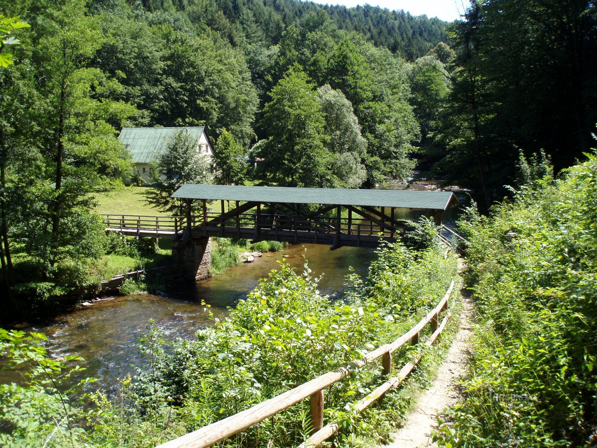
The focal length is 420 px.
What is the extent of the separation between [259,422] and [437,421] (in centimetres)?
176

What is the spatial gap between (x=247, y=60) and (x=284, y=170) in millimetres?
51034

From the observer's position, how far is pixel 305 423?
3.83 meters

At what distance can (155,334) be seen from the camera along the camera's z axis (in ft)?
22.9

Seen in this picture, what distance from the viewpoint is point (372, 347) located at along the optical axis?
434 cm

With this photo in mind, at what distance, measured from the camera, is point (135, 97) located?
149 feet

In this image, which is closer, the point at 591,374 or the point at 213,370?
the point at 591,374

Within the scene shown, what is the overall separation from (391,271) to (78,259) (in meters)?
12.5

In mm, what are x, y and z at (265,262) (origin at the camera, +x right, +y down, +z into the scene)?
(-1878, 2223, 24266)

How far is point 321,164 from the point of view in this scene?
99.1 ft

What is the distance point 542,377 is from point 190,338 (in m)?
11.4

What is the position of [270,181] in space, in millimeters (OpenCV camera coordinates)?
(-2047, -3154, 31266)

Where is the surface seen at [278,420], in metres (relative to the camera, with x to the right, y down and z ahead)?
(-0.18, 1.77, 3.82)

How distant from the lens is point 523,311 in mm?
5344

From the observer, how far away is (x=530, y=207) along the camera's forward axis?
1183 cm

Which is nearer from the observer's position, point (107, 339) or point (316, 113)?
point (107, 339)

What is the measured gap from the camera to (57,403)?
4.22 metres

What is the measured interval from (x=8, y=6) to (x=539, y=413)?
2767cm

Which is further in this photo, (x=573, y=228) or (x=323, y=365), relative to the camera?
(x=573, y=228)

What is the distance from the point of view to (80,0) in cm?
1573

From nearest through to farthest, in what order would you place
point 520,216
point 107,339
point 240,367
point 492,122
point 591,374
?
point 591,374, point 240,367, point 520,216, point 107,339, point 492,122

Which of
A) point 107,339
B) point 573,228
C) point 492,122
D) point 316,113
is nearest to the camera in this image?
point 573,228

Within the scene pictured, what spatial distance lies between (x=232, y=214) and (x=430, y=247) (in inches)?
408
